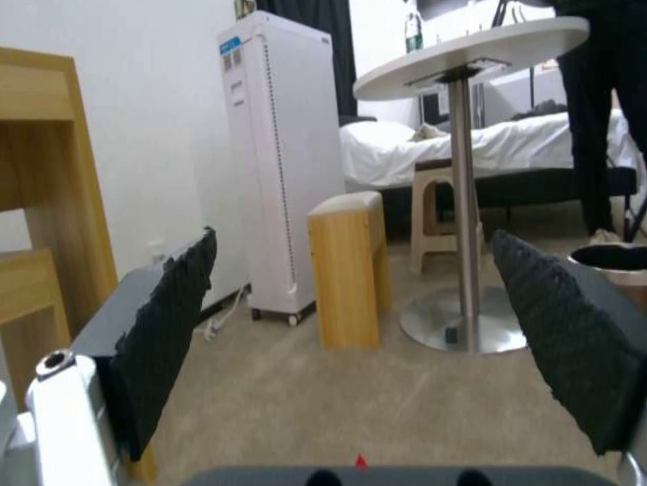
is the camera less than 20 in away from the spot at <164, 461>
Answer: no
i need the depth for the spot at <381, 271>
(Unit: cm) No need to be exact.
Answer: I'd say 141 cm.
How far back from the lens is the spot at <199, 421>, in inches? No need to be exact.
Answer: 42 in from the camera.
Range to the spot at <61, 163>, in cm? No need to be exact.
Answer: It's 79 cm away.
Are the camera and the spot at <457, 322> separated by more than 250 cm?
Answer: no
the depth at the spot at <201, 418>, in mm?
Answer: About 1069 mm from the camera.
